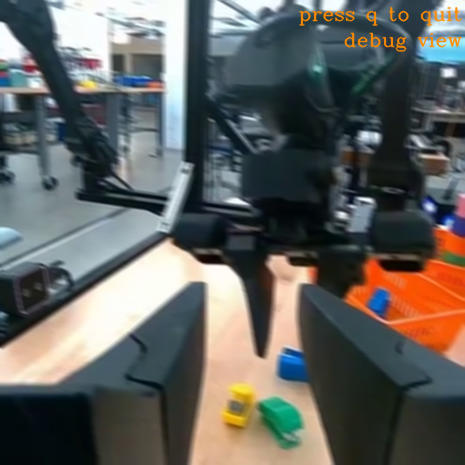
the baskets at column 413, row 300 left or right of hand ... right
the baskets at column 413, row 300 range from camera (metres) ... 0.484
